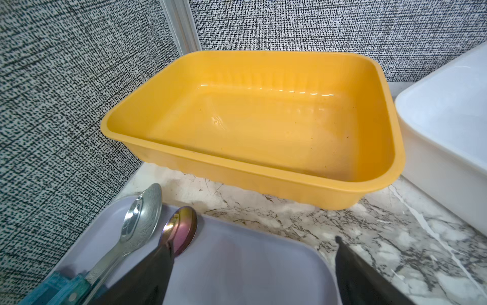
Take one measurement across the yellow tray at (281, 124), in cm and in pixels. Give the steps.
Actual size ~ 33.3 cm
Edge pixels: (101, 125), (399, 132)
Size in pixels = sqrt((399 - 101)**2 + (132 - 125)**2) = 298 px
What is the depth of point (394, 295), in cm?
6.0
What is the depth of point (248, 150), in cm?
24.9
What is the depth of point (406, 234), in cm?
16.8
